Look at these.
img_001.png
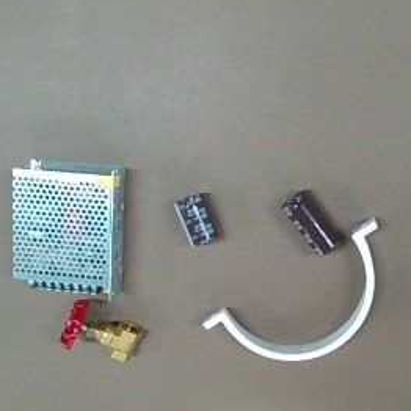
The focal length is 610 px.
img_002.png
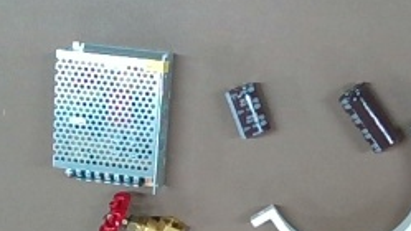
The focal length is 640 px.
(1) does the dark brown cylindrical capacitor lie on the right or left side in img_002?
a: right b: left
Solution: a: right
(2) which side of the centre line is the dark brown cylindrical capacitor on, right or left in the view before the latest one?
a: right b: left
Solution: a: right
